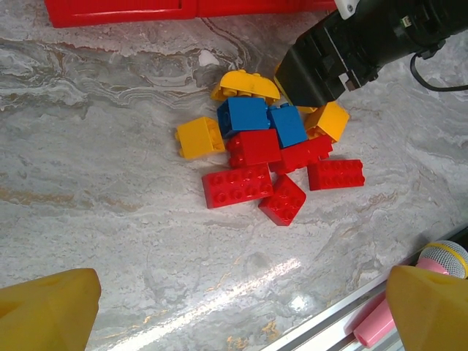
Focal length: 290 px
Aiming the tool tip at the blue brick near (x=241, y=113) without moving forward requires 0.000 m right and 0.009 m up.
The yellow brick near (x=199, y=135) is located 0.180 m from the end effector's fingertips.
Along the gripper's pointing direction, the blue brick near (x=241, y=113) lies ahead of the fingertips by 0.197 m.
